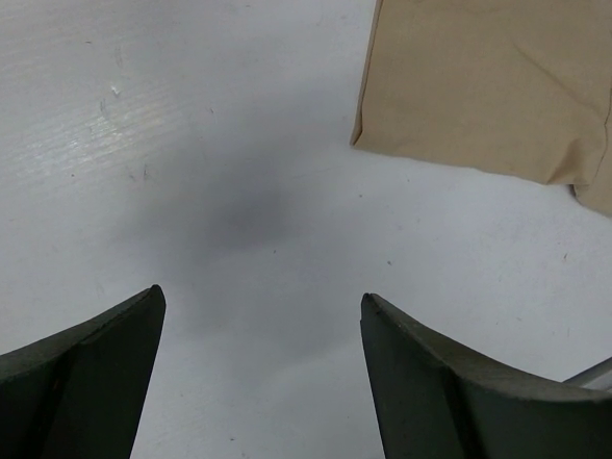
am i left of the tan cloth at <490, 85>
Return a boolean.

True

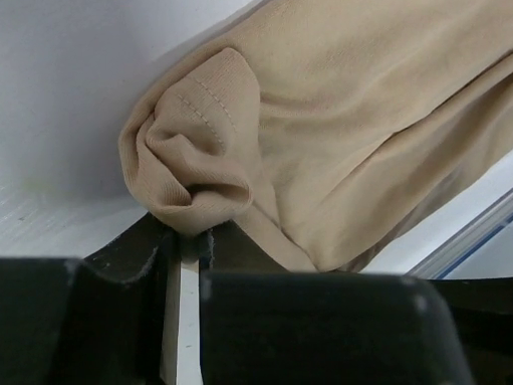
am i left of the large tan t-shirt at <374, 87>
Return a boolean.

True

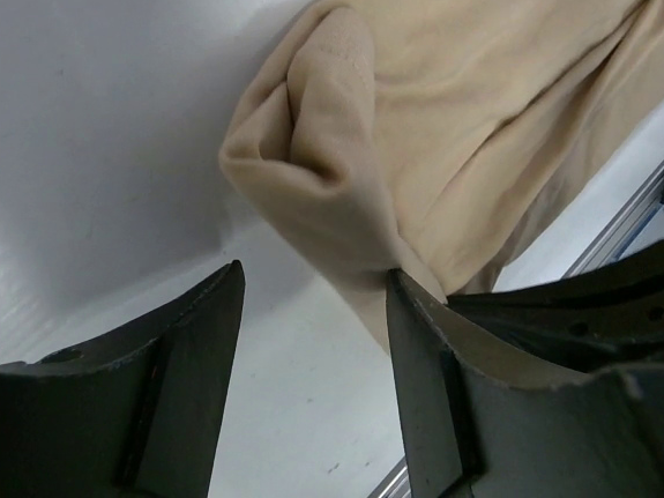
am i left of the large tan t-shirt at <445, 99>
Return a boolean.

True

